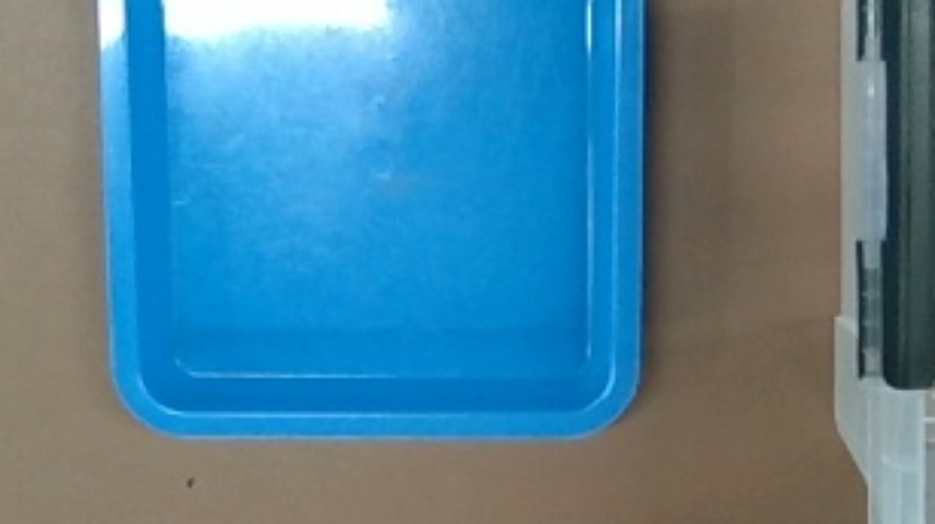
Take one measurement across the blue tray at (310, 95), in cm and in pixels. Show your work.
True size: about 26.3 cm
Edge pixels: (102, 95), (641, 95)
Apparent size = 641 - 102 = 539 px
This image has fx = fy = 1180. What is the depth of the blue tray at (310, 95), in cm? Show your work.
Distance from the camera = focal length * true size / apparent size = 1180 * 26.3 / 539 = 57.6 cm
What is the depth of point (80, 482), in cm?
62.5
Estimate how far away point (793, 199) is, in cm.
61.4
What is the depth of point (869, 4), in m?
0.446
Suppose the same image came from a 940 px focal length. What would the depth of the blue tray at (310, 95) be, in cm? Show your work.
Distance from the camera = focal length * true size / apparent size = 940 * 26.3 / 539 = 45.9 cm
